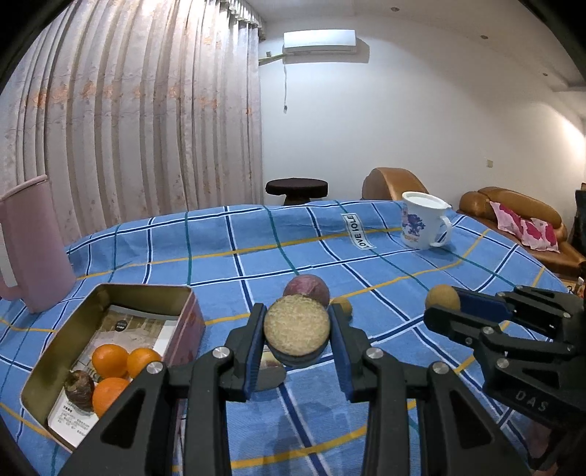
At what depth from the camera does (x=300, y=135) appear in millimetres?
2343

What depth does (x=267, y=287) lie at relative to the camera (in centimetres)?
29.0

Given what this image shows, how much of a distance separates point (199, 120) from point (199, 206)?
26.15 inches

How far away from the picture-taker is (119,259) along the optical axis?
1.049 feet

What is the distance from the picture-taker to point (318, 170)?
8.192ft

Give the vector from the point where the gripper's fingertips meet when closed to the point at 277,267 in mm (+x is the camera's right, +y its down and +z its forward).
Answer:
(-26, -12, 206)

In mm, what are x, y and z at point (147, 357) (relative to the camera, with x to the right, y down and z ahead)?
(-120, 86, 139)

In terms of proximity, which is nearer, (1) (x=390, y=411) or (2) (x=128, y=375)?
(1) (x=390, y=411)

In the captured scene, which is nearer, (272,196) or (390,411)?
(390,411)

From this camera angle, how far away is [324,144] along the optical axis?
2.359m

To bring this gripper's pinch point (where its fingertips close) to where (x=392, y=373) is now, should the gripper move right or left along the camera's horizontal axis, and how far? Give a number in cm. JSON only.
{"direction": "right", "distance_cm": 3.4}

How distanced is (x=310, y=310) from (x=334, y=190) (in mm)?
2621

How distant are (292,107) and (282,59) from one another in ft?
2.160

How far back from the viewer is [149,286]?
0.682ft

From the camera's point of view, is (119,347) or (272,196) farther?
(272,196)

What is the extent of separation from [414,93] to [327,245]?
2.702 metres

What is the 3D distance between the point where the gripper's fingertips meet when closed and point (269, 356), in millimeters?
58

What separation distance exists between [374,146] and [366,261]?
241.2 cm

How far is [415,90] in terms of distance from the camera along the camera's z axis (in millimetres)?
1837

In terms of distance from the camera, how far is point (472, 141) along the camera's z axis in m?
1.934

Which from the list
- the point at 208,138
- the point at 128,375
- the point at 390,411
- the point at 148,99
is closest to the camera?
the point at 390,411

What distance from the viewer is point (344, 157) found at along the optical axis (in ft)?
7.853

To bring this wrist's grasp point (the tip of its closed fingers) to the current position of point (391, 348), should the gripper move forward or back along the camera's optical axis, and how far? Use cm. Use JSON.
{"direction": "forward", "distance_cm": 6.2}

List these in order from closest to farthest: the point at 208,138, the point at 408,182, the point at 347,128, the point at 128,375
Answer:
1. the point at 128,375
2. the point at 408,182
3. the point at 208,138
4. the point at 347,128

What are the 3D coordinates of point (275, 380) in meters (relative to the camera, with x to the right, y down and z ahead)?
(-0.016, 0.101, 0.157)

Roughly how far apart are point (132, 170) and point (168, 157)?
0.269m

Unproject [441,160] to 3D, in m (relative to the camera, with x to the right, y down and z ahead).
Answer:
(1.773, -1.108, 2.136)
